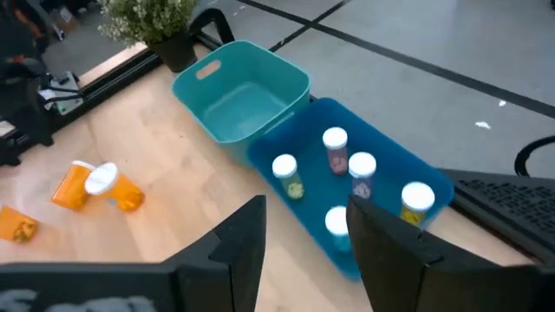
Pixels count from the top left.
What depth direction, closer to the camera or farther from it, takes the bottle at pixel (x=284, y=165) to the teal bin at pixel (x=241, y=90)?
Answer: Farther
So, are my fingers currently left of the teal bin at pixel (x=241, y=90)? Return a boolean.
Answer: False
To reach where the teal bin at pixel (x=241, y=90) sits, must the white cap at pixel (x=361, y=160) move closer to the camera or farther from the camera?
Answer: Farther
